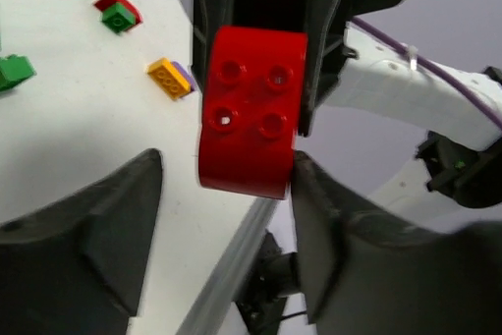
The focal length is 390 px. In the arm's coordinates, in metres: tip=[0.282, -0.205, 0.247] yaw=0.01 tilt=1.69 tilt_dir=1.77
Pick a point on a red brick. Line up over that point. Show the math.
Red brick: pixel (251, 111)
Spot straight below the gripper: (224, 158)
Gap right in the image ≈ -0.017 m (as if seen from straight overhead; perspective puts the point's pixel right of the landing spot)
Gap up in the image ≈ -0.004 m
Image right, in the arm's axes = (cos(yaw), sin(yaw)) = (cos(0.01), sin(0.01)) = (1.000, 0.010)
Image up, in the arm's axes = (-sin(yaw), cos(yaw)) = (-0.010, 1.000)
Move = gap right × image right + gap up × image up = -0.017 × (1.000, 0.010) + (-0.004) × (-0.010, 1.000) = (-0.017, -0.004) m
Goal = tip + move = (0.282, -0.205) + (-0.017, -0.004) = (0.265, -0.209) m
Distance to move = √((-0.017)² + (-0.004)²) = 0.017 m
Already lined up (within 0.02 m)? 0.017 < 0.02, so yes
